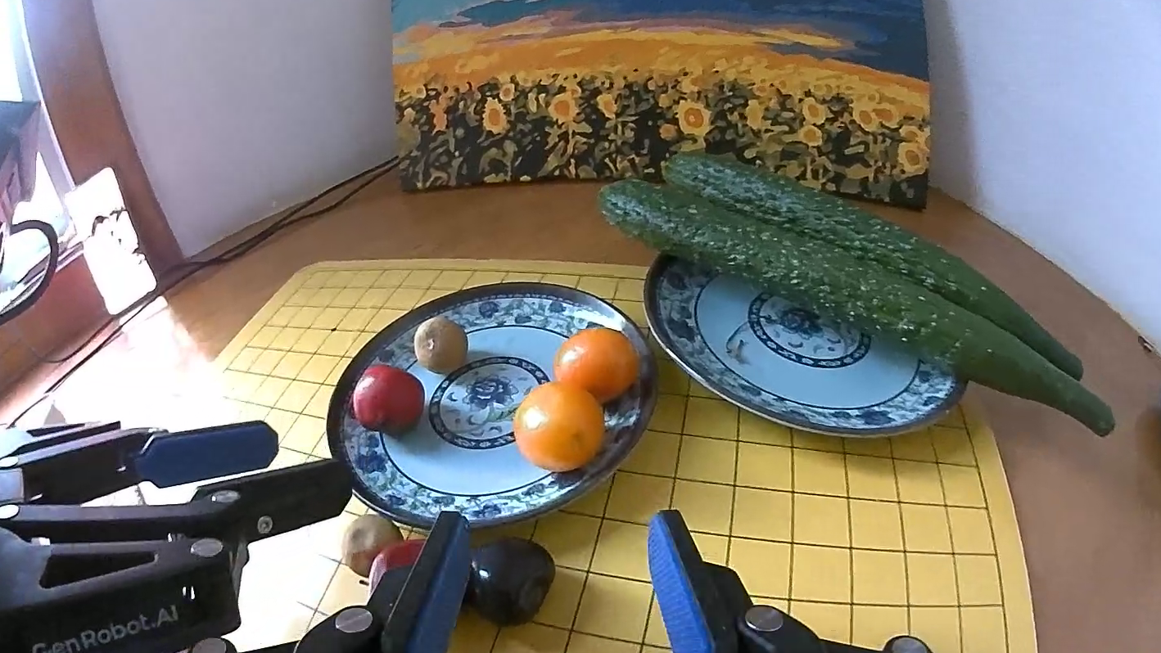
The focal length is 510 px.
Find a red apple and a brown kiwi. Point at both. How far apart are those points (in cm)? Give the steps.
Red apple: pixel (388, 399), depth ≈ 19.8 cm
Brown kiwi: pixel (441, 344), depth ≈ 22.3 cm
Offset across the image ≈ 3.0 cm
Depth offset = 22.3 - 19.8 = 2.5 cm
Total distance = √(offset across the image² + depth offset²) = √(3.0² + 2.5²) = 3.9 cm
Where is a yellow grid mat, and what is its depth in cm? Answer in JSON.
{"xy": [808, 582], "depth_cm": 15.1}
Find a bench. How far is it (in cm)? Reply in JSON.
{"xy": [481, 222], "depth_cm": 37.3}
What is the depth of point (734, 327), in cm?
23.7
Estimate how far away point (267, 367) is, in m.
0.271
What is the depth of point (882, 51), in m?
0.284
